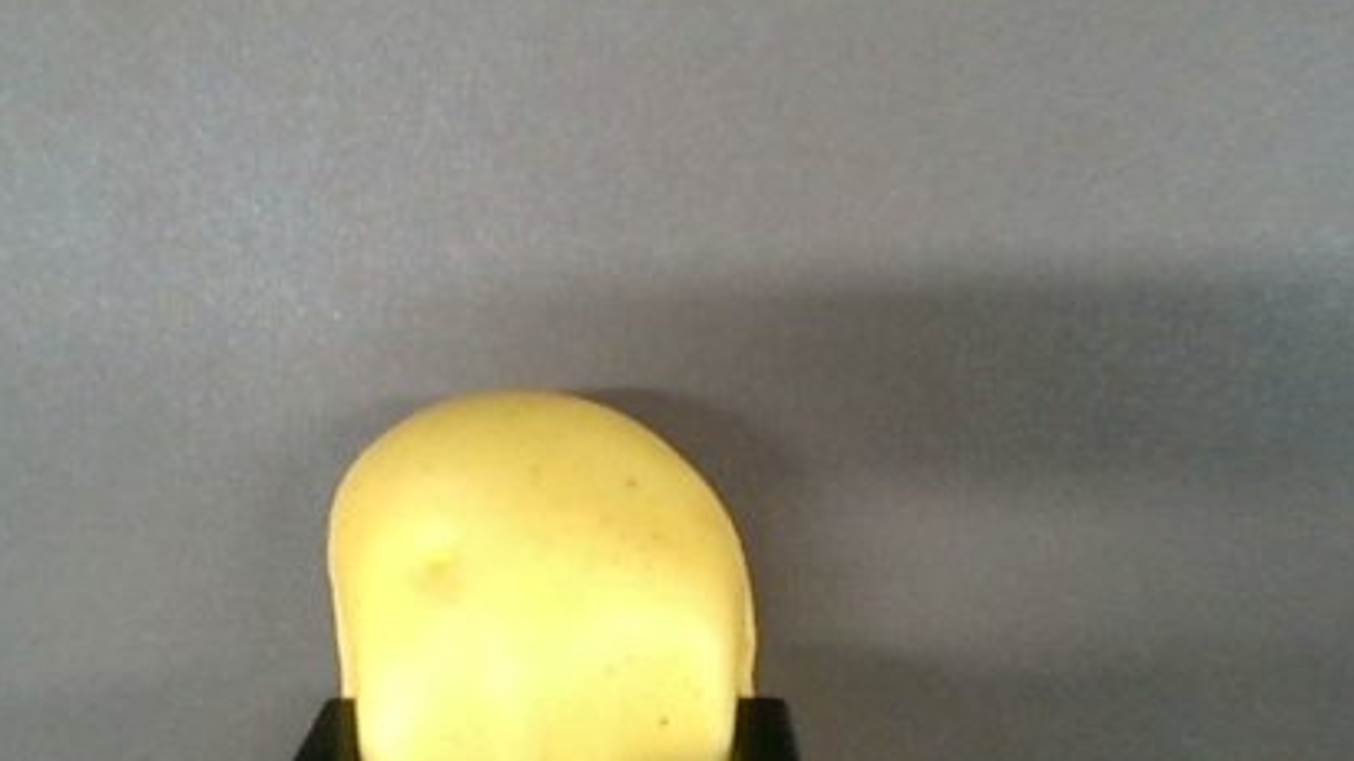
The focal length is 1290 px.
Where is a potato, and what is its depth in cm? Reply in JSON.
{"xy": [544, 676], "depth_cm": 14.4}
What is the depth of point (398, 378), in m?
0.178
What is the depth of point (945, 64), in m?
0.174
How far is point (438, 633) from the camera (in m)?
0.146
